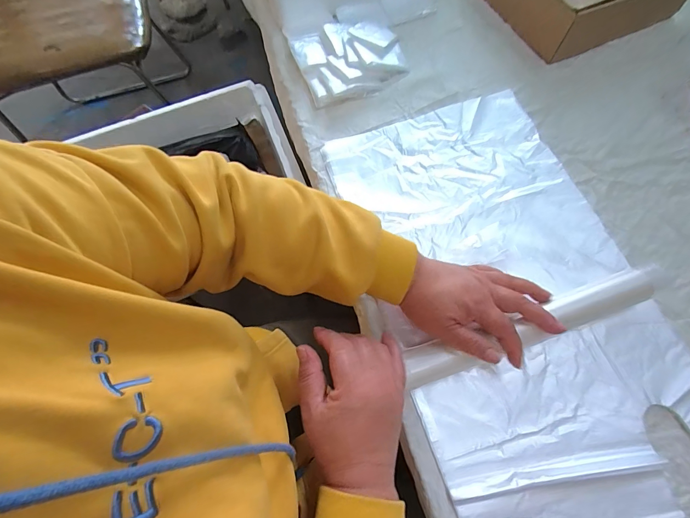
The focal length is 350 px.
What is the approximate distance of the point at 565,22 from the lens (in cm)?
49.2

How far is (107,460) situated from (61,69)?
109.6cm

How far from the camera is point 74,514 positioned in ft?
0.490

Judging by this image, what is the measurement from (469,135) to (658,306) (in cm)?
31.0

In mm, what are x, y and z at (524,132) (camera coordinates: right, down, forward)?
(256, -181, 493)

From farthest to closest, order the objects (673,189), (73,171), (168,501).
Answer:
(673,189), (73,171), (168,501)

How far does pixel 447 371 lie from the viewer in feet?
1.173

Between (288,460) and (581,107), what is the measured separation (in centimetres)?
59.4

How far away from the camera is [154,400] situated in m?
0.188

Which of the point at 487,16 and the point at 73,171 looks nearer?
the point at 73,171

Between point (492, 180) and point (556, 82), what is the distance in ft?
0.711

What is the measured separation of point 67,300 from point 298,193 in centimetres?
20.2

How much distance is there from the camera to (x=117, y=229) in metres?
0.219

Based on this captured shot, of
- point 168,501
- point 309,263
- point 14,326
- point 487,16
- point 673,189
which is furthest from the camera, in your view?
point 487,16

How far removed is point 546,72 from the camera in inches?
21.19

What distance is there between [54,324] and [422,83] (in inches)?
21.65

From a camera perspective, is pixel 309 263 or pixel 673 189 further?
pixel 673 189

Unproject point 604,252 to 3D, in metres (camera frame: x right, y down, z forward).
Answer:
(0.317, -0.008, 0.422)

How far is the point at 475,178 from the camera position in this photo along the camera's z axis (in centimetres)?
46.7

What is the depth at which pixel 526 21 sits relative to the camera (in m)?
0.552

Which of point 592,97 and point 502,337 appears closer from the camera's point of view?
point 502,337

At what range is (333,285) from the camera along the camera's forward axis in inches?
13.15

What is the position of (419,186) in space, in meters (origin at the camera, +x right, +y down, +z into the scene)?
(0.102, -0.099, 0.472)
